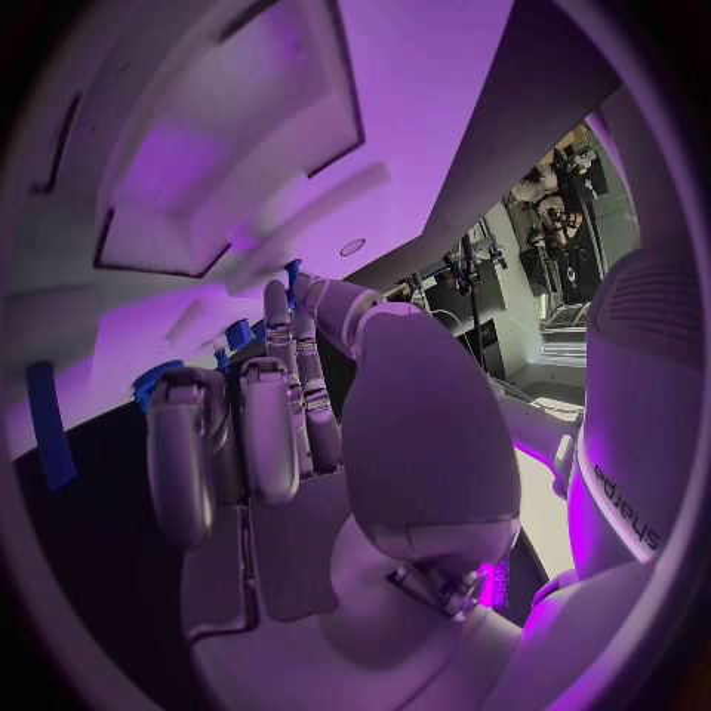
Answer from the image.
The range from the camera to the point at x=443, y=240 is 33.2 cm.
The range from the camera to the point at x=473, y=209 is 22.4 cm.
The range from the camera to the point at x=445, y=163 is 9.4 cm.
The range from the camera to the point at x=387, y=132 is 6.1 cm.
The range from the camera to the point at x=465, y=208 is 20.9 cm.
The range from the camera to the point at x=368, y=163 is 7.5 cm.
